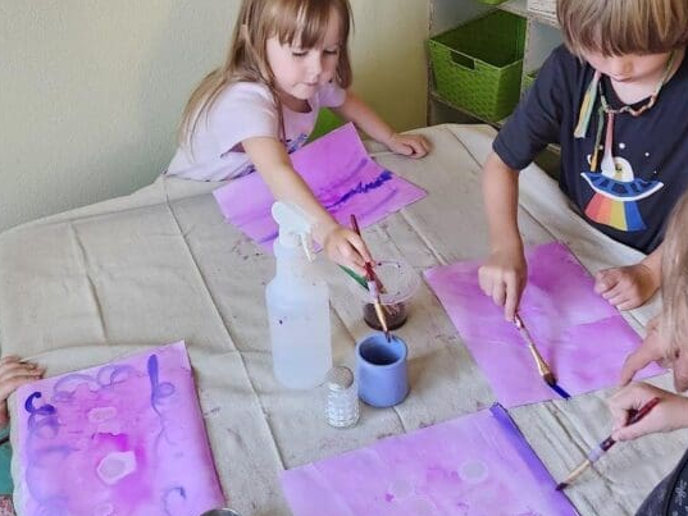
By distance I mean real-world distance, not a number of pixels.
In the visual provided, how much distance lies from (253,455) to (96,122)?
819mm

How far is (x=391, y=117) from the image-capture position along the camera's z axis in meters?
1.95

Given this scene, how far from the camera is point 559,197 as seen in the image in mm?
1339

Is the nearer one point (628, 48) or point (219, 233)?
point (628, 48)

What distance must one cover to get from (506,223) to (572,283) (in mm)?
129

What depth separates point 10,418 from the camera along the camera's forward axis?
1.00 metres

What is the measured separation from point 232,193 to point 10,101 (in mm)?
409

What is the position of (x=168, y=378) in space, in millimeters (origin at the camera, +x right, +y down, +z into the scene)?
(-218, 149, 1022)

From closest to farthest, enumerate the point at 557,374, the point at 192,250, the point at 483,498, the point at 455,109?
the point at 483,498 < the point at 557,374 < the point at 192,250 < the point at 455,109

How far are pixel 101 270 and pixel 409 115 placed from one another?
0.98 m

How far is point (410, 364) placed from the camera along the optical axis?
1.03 meters

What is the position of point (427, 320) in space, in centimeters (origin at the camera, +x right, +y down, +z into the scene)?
(11, 8, 110)

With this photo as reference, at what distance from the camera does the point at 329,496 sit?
859 millimetres

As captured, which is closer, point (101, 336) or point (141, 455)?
point (141, 455)

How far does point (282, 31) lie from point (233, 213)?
0.98 feet

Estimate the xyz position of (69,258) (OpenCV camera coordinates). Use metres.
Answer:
(-0.42, 0.00, 1.26)

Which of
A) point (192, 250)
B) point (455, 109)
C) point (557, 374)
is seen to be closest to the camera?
point (557, 374)

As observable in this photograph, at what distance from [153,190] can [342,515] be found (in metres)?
0.75

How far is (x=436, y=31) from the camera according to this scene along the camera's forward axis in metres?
1.89

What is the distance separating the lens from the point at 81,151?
151 centimetres

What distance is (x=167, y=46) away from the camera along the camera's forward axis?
4.94 feet

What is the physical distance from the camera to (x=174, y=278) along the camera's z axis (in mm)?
1209

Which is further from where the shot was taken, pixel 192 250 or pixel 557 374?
pixel 192 250
